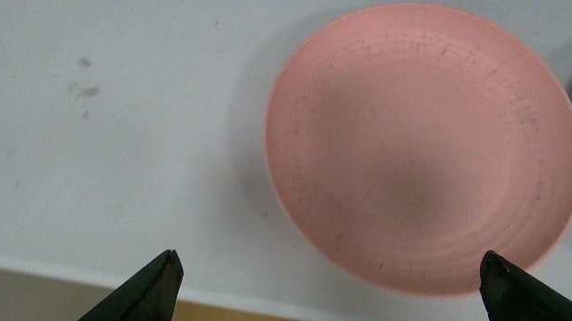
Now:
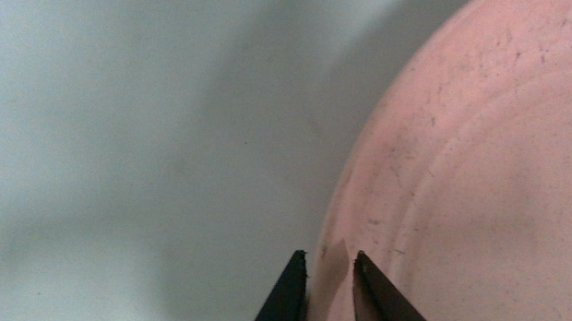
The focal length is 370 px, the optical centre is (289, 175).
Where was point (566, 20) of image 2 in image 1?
[387, 36]
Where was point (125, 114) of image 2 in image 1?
[231, 64]
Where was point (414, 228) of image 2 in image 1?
[326, 100]
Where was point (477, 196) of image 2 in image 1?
[352, 92]
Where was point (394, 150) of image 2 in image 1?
[319, 73]
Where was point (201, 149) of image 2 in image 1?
[254, 76]
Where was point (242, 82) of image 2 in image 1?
[272, 57]
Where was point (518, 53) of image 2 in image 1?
[370, 47]
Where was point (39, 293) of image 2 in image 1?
[192, 115]
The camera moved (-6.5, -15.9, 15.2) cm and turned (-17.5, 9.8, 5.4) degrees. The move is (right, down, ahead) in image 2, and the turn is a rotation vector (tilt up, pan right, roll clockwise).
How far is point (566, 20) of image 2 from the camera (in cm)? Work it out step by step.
Same point in image 1: (387, 36)
Lens distortion: small
Without the rotation = (387, 36) rotated by (17.5, -9.8, -5.4) degrees = (312, -115)
Shift in x = 312 - 566 = -254 px
Pixels from centre = 312 - 289 = 23 px
Depth = (focal length × move right - pixels from centre × move ahead) / shift = (370 × (-6.5) - 23 × 15.2) / (-254) = (-2405 - 349.6) / (-254) = -2754.6 / (-254) = 10.8 cm
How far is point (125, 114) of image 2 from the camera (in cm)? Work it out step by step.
Same point in image 1: (231, 64)
Lens distortion: small
Without the rotation = (231, 64) rotated by (17.5, -9.8, -5.4) degrees = (129, -75)
Shift in y = -75 - 114 = -189 px
Pixels from centre = -75 - 175 = -250 px
Depth = (focal length × move down - pixels from centre × move ahead) / shift = (370 × (-15.9) - (-250) × 15.2) / (-189) = (-5883 - (-3800)) / (-189) = -2083 / (-189) = 11.0 cm
